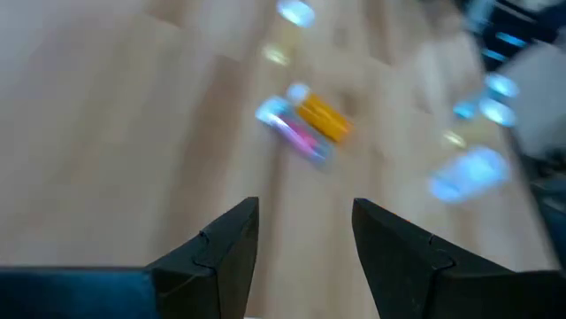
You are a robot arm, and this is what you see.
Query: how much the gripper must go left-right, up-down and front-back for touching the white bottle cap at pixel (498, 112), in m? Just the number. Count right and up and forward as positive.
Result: 0.220, 0.001, 0.211
